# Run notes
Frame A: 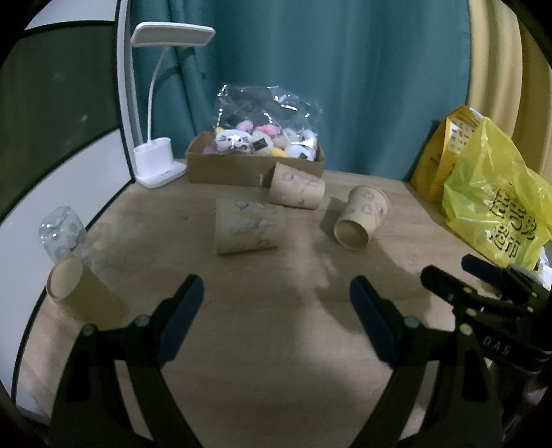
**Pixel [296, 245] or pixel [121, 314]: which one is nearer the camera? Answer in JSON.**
{"answer": "pixel [121, 314]"}

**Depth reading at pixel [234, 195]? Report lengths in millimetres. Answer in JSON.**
{"answer_mm": 367}

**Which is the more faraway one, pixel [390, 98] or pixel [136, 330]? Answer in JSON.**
{"answer": "pixel [390, 98]"}

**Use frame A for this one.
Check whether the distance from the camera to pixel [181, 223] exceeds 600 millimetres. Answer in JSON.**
{"answer": false}

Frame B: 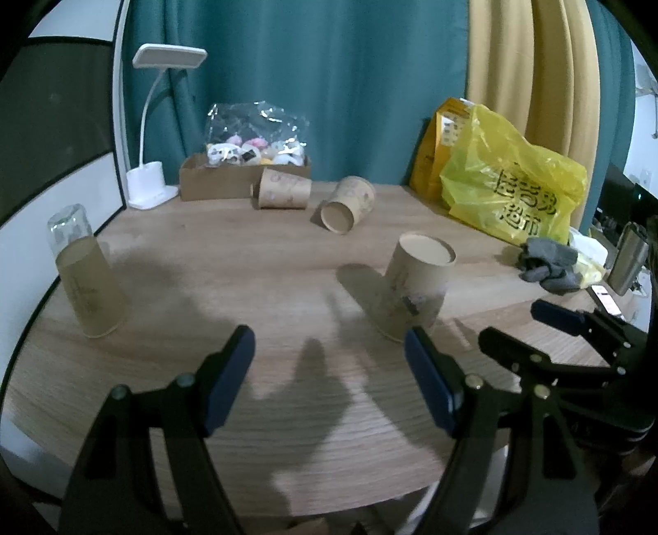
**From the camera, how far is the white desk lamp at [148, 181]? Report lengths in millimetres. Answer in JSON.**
{"answer_mm": 396}

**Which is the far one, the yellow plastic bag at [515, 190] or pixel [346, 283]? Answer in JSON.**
{"answer": "yellow plastic bag at [515, 190]"}

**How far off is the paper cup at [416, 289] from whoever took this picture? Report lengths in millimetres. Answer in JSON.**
{"answer_mm": 190}

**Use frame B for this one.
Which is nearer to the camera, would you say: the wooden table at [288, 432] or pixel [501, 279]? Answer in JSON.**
{"answer": "wooden table at [288, 432]"}

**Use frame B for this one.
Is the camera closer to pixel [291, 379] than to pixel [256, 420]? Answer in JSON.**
{"answer": false}

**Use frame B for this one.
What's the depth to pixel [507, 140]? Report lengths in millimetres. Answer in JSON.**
{"answer_mm": 337}

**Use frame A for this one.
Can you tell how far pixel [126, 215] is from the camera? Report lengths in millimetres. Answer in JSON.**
{"answer_mm": 306}

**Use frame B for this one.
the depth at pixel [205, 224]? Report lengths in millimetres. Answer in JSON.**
{"answer_mm": 360}

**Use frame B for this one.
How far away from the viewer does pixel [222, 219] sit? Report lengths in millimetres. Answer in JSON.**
{"answer_mm": 374}

